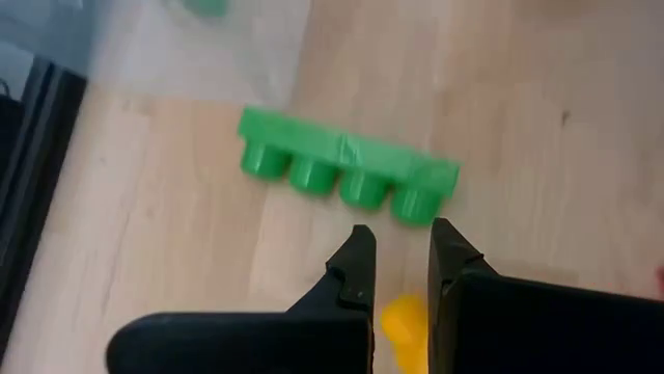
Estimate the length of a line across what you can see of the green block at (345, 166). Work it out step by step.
Actual span ≈ 12.4 cm
Edges: (240, 135), (449, 197)
Span in the image = √((449 − 240)² + (197 − 135)²) = 218 px
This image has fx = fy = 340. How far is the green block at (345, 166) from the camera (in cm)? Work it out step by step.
Depth = focal length × actual span / span in the image = 340 × 12.4 / 218 = 19.3 cm
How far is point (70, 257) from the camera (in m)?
0.230
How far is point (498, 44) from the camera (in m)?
0.217
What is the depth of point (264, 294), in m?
0.209
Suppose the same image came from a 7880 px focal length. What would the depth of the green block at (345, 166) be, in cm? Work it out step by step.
Depth = focal length × actual span / span in the image = 7880 × 12.4 / 218 = 448.2 cm
